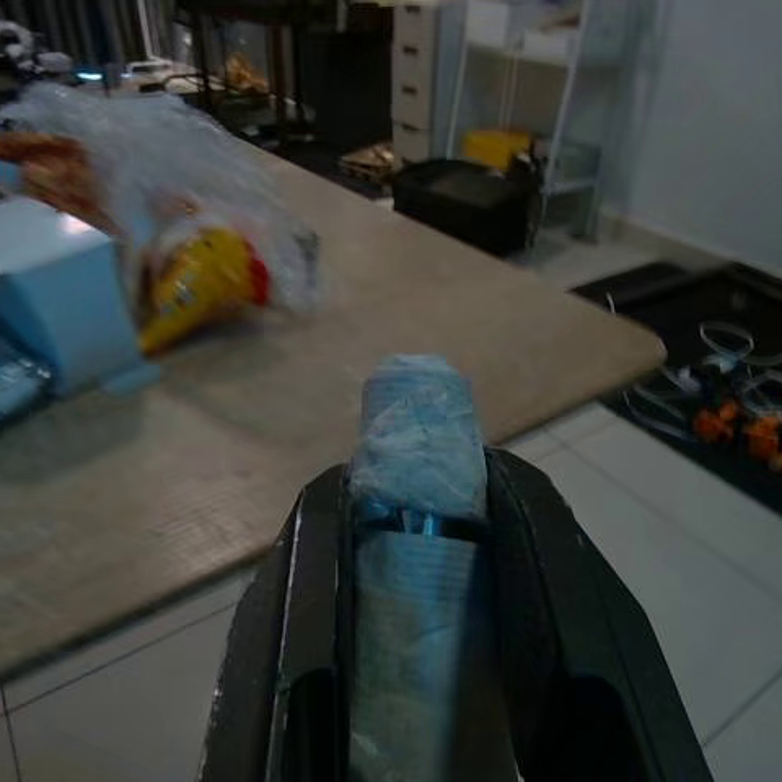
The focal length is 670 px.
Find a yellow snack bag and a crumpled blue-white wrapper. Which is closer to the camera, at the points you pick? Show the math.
Yellow snack bag: at (197, 282), depth ≈ 36.3 cm
Crumpled blue-white wrapper: at (416, 427), depth ≈ 9.8 cm
Compare the depths: 9.8 < 36.3
Answer: crumpled blue-white wrapper
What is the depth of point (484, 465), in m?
0.097
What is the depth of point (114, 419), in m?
0.338
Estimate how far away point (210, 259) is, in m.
0.367
